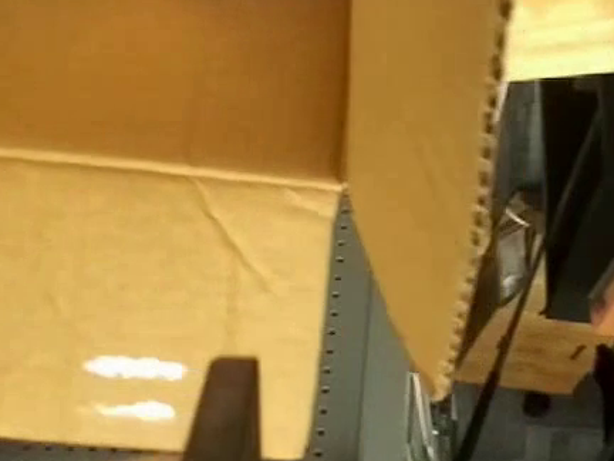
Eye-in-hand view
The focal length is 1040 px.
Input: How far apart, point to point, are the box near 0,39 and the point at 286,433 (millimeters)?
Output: ~199 millimeters
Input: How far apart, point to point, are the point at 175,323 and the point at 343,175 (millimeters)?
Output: ~85 millimeters
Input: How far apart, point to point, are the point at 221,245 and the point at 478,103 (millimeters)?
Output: ~196 millimeters
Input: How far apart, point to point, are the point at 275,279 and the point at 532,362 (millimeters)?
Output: ~1811 millimeters
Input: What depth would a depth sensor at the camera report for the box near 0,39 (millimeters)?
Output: ~434 millimeters
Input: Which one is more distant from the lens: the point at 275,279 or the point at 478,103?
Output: The point at 275,279
